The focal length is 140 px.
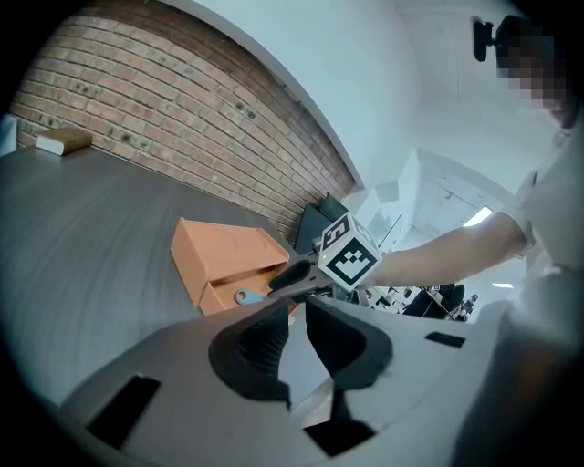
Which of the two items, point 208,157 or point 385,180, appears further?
point 385,180

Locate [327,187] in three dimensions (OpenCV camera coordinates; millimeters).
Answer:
(273, -350, 1059)

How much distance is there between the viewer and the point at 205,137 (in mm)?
474

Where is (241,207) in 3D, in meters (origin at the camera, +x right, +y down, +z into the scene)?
(-0.292, -0.134, 0.748)

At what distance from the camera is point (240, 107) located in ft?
1.554

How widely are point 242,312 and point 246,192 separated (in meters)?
0.737

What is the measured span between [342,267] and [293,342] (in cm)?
20.2

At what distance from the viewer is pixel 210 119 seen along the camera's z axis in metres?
0.440

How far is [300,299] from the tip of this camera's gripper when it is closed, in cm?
12.1

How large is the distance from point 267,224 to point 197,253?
0.593 metres

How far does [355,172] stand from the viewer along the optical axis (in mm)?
997

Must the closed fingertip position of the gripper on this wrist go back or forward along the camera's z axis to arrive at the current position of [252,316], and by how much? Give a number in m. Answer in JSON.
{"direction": "back", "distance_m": 0.035}

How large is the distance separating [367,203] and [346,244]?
124.8 centimetres

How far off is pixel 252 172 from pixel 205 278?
2.141ft

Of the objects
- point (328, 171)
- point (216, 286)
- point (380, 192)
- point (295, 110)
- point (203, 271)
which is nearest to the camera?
point (203, 271)

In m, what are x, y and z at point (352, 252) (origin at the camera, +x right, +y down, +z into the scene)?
(0.074, 0.026, 0.163)

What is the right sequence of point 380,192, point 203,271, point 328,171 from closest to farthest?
point 203,271 < point 328,171 < point 380,192

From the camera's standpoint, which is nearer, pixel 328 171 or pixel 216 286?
pixel 216 286

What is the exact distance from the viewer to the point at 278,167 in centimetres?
75.1

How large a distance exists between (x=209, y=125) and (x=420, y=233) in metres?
5.999

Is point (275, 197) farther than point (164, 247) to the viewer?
Yes

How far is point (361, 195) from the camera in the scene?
117.8 cm

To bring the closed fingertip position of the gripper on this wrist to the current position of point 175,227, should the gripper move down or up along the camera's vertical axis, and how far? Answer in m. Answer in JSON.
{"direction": "up", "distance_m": 0.062}

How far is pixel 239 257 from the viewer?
0.252 metres

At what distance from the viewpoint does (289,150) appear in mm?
725

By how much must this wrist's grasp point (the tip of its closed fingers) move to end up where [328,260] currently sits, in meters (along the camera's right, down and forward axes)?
(0.037, -0.017, 0.057)

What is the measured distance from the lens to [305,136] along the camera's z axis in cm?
72.4
